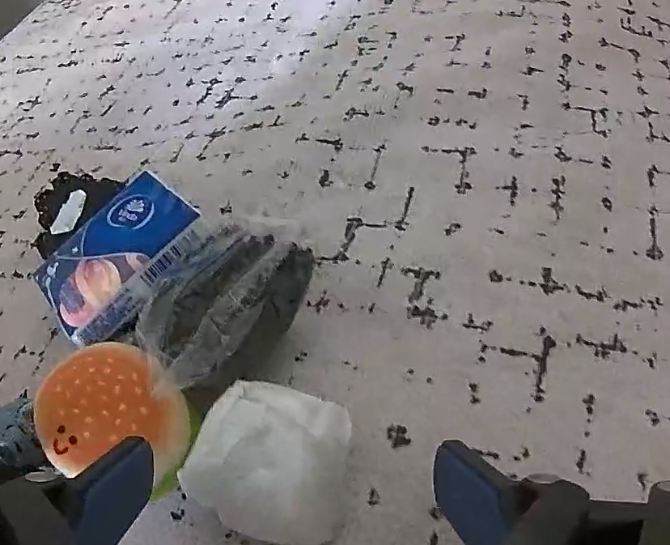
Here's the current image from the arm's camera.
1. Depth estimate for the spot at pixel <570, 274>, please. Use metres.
0.204 metres
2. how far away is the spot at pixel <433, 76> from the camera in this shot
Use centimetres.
29.6 centimetres
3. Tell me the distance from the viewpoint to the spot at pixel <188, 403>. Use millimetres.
182 millimetres
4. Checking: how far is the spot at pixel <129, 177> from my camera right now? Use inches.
12.5 inches
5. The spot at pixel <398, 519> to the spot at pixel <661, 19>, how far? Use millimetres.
319 millimetres
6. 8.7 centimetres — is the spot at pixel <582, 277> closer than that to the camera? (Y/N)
N
